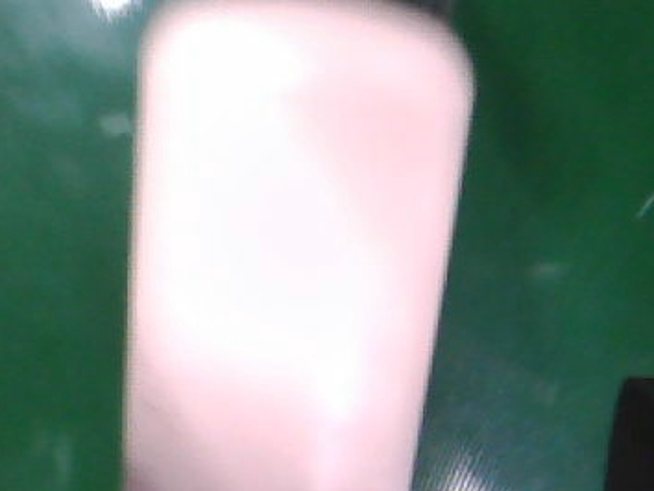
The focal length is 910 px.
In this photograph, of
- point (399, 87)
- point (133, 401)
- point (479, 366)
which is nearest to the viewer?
point (399, 87)

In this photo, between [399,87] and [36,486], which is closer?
[399,87]

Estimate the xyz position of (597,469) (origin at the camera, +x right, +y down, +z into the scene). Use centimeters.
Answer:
(5.5, 4.6, 19.1)

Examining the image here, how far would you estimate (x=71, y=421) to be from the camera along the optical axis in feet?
0.621

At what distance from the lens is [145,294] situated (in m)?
0.126

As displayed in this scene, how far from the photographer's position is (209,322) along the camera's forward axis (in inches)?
4.83

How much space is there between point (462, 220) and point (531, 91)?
0.027 m

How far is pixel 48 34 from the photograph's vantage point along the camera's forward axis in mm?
165

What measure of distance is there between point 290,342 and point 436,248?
0.076 feet

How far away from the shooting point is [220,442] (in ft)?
0.419

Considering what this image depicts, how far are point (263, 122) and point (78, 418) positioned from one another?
101mm

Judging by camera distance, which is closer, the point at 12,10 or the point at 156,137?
the point at 156,137

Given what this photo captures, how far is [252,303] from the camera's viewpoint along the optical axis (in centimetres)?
12.2

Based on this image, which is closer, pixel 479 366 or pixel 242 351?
pixel 242 351

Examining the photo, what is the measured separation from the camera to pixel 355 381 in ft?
0.407

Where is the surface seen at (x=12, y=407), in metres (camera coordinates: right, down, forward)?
(-0.065, 0.034, 0.189)

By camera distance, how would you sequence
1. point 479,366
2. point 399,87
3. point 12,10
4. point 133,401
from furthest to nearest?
point 479,366 > point 12,10 > point 133,401 > point 399,87

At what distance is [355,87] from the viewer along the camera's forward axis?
4.35 inches

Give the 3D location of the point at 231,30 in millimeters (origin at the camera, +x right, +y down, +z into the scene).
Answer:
(-12, -27, 114)

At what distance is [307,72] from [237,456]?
55 millimetres

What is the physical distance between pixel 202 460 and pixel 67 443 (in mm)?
73

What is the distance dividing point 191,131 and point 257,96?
0.010m

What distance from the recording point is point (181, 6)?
0.162 metres
